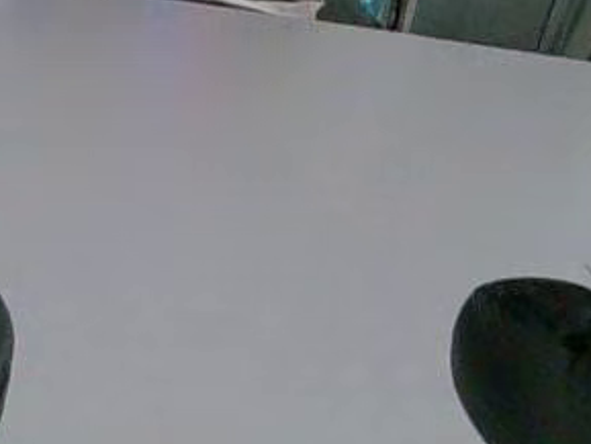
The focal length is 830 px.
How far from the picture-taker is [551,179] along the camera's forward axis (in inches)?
17.17

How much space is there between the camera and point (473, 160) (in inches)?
17.39

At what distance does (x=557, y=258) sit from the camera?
0.34 meters

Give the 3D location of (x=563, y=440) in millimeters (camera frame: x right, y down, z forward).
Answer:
(27, 22, 88)

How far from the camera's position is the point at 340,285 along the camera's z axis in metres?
0.28

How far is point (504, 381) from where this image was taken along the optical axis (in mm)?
99

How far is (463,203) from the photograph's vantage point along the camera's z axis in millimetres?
380

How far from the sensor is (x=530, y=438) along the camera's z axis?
0.09 metres

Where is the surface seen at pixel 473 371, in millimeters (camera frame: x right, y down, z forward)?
(21, 18, 105)

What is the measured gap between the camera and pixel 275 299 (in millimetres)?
266

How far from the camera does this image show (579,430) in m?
0.09
